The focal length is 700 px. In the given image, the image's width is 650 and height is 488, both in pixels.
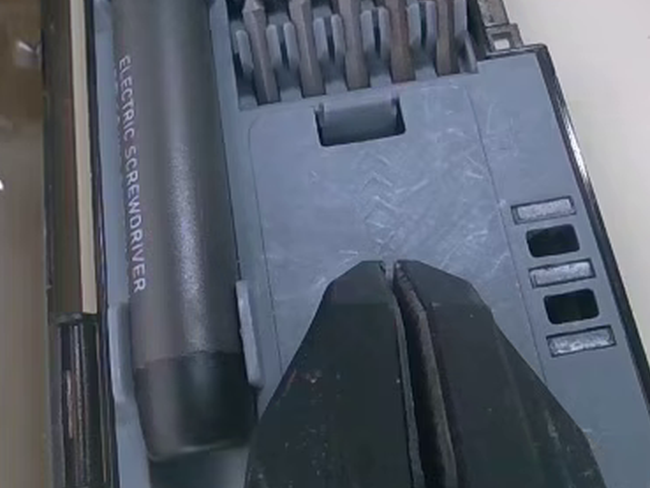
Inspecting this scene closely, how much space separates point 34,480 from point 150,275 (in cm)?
4.2

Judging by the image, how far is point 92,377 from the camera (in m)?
0.112

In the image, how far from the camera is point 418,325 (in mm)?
80

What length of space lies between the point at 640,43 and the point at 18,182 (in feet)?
0.405

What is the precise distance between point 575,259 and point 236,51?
68 mm

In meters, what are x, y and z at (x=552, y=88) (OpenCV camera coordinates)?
(0.039, -0.027, 0.118)

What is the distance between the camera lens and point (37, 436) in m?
0.117

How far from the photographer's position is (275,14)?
130 millimetres

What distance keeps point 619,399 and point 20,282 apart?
10.1cm

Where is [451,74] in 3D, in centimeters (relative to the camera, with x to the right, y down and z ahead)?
(2.2, -3.0, 12.2)

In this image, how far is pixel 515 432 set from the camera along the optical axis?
0.206ft

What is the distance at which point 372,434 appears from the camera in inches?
2.47

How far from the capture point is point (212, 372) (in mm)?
99

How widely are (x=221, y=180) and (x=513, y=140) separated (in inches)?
1.92

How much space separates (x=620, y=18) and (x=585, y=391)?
80 mm

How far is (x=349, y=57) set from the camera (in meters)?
0.124

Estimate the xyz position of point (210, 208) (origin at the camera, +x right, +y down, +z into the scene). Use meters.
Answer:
(-0.018, -0.006, 0.108)

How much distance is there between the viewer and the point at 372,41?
0.407 ft
